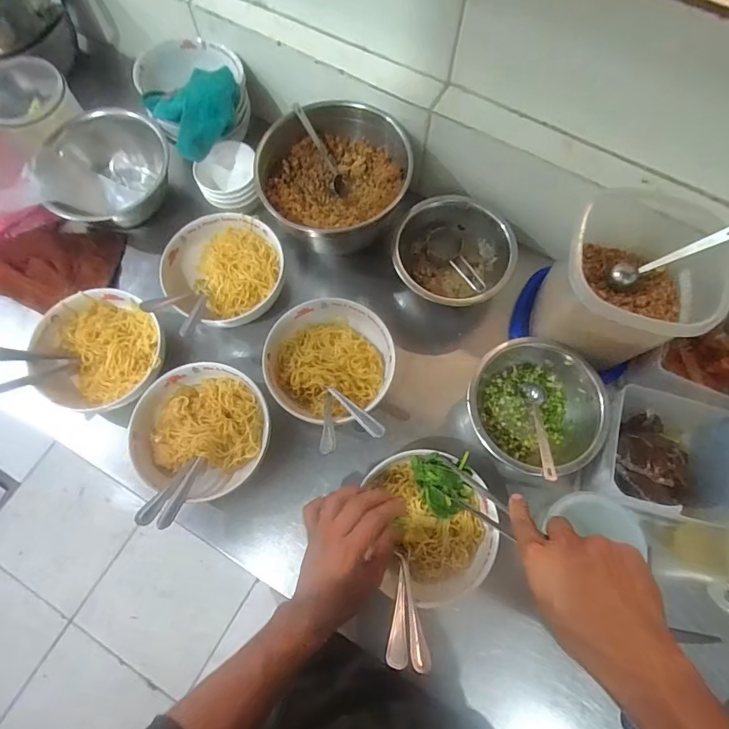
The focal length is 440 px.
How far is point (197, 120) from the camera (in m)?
0.583
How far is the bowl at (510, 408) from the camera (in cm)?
57.7
